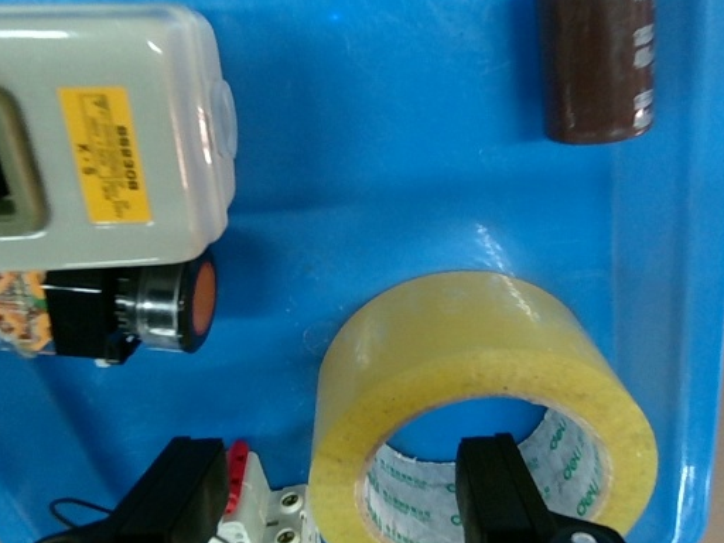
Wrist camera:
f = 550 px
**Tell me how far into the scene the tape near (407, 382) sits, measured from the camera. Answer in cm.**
15.8

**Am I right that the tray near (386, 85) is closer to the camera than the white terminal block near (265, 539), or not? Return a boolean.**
True

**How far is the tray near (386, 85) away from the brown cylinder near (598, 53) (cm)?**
5.9

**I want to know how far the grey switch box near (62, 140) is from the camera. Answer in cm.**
12.0

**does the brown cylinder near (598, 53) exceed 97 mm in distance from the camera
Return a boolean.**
True

